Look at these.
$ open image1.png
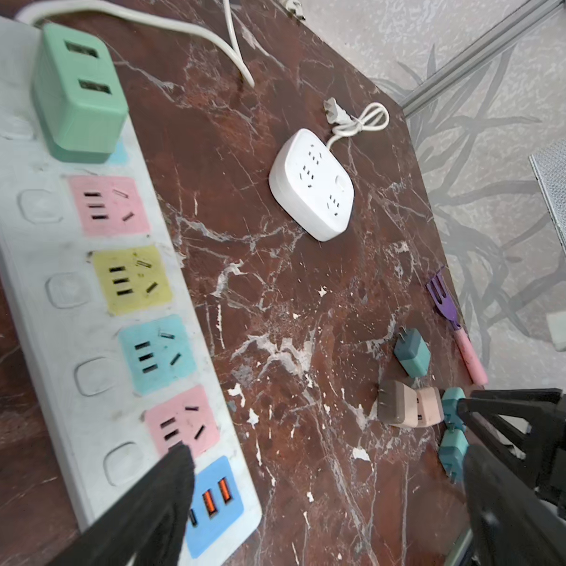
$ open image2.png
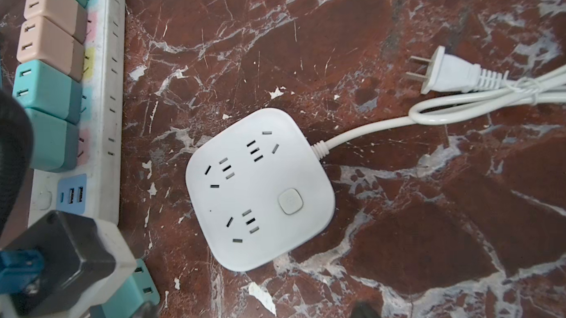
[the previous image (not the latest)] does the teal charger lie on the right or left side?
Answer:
right
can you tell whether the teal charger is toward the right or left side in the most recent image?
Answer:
left
